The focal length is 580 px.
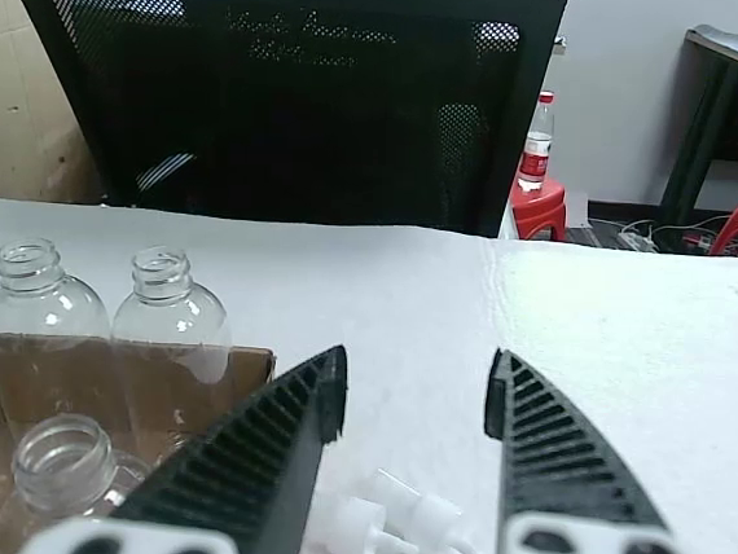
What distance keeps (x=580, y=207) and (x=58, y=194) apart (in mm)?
1740

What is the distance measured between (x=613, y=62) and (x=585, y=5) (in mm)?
214

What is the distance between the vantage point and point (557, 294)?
0.428 metres

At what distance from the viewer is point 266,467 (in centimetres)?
9.4

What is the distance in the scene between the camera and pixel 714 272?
0.468m

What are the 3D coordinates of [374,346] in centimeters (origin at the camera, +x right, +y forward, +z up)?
(0.4, 36.8, -4.4)

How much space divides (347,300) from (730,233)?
1636 millimetres

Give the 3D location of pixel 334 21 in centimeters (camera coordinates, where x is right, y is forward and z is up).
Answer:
(-3.0, 51.6, 22.6)

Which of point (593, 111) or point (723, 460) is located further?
point (593, 111)

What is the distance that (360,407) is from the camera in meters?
0.323

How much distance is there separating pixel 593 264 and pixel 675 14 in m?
1.814

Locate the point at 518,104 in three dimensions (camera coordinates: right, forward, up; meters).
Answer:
(0.139, 0.540, 0.161)

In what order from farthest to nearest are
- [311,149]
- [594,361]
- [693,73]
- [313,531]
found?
[693,73]
[311,149]
[594,361]
[313,531]

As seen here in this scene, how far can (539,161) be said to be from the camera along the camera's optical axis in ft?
5.577

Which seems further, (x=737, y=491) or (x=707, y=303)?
(x=707, y=303)

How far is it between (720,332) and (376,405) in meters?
0.253

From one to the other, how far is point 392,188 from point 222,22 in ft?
0.765

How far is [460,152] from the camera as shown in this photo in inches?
23.39

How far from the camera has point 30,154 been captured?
1.312 metres

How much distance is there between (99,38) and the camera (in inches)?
22.32

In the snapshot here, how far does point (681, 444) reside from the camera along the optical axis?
311 millimetres

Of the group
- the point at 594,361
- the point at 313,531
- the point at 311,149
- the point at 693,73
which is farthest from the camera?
the point at 693,73

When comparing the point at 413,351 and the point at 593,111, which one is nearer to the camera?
the point at 413,351
